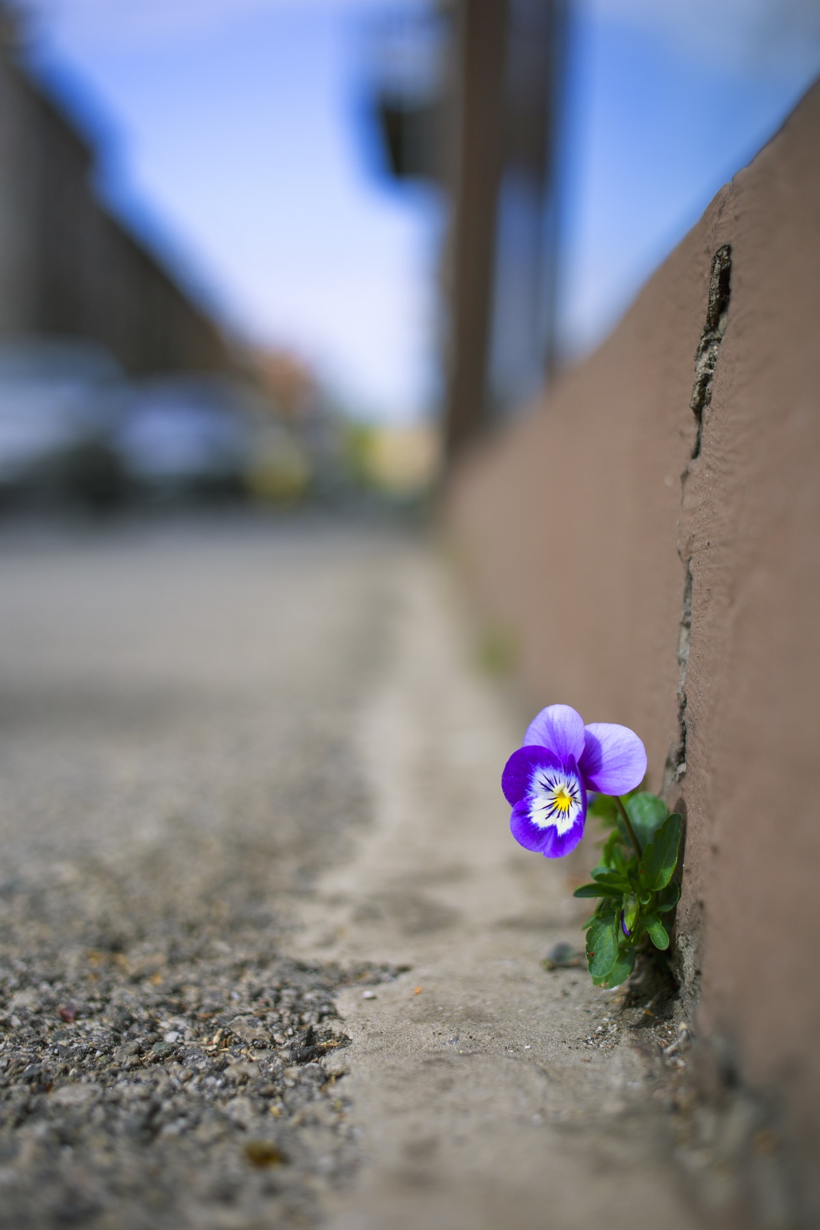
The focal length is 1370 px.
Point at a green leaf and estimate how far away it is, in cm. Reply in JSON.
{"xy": [661, 855], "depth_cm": 38.4}
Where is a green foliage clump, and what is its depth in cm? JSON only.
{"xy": [631, 885], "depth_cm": 38.9}
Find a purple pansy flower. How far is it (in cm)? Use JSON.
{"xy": [567, 776], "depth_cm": 39.1}
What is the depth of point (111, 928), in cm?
46.9
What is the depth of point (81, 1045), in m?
0.39
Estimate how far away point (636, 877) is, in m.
0.39
